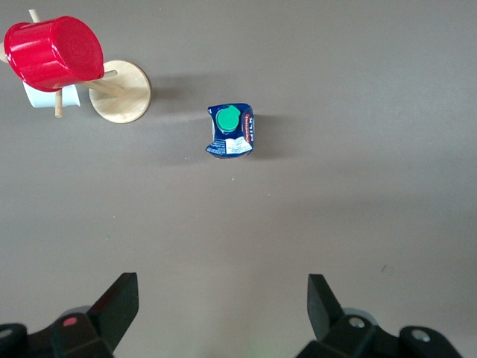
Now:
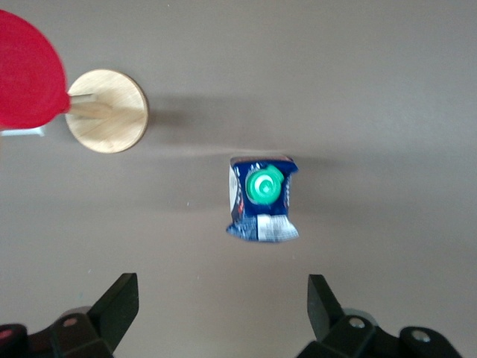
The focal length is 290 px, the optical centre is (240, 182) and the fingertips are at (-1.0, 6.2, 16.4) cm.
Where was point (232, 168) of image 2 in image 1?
[208, 111]
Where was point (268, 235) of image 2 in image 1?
[233, 150]
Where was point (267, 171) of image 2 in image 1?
[229, 110]
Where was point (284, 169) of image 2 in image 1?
[241, 108]
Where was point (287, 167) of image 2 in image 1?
[243, 107]
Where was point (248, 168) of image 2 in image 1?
[217, 108]
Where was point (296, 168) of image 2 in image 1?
[249, 108]
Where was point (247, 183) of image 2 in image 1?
[217, 118]
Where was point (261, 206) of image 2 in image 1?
[227, 132]
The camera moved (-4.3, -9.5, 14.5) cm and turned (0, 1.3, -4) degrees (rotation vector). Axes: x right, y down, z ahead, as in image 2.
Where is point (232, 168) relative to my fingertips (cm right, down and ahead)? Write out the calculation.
In image 1: (208, 111)
Lens distortion: small
With the camera's turn undone = (208, 111) rotated by (0, -1.3, 4) degrees = (206, 109)
Disparity in y = 109 − 168 = -59 px
Pixels from centre = 109 − 182 = -73 px
Depth = (focal length × move down − pixels from centre × move ahead) / disparity = (290 × (-9.5) − (-73) × 14.5) / (-59) = (-2755 − (-1058.5)) / (-59) = -1696.5 / (-59) = 28.8 cm
Right of the camera = (x − centre x) × depth / focal length = (232 − 240) × 28.8 / 290 = -0.8 cm
Down from the camera = (y − centre y) × depth / focal length = (168 − 182) × 28.8 / 290 = -1.4 cm
From the fingertips = (right, down, depth) − fingertips = (-0.8, -1.4, 28.8) − (-1.0, 6.2, 16.4) = (0.2, -7.6, 12.4) cm
Would the fingertips close on that exact spot? no
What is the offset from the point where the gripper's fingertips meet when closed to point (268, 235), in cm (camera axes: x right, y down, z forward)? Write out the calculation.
In image 1: (233, 150)
Lens distortion: small
With the camera's turn undone = (233, 150) rotated by (0, -1.3, 4) degrees = (229, 149)
Disparity in y = 149 − 235 = -86 px
Pixels from centre = 149 − 182 = -33 px
Depth = (focal length × move down − pixels from centre × move ahead) / disparity = (290 × (-9.5) − (-33) × 14.5) / (-86) = (-2755 − (-478.5)) / (-86) = -2276.5 / (-86) = 26.5 cm
Right of the camera = (x − centre x) × depth / focal length = (268 − 240) × 26.5 / 290 = 2.6 cm
Down from the camera = (y − centre y) × depth / focal length = (235 − 182) × 26.5 / 290 = 4.8 cm
From the fingertips = (right, down, depth) − fingertips = (2.6, 4.8, 26.5) − (-1.0, 6.2, 16.4) = (3.6, -1.4, 10.1) cm
Would the fingertips close on that exact spot? no
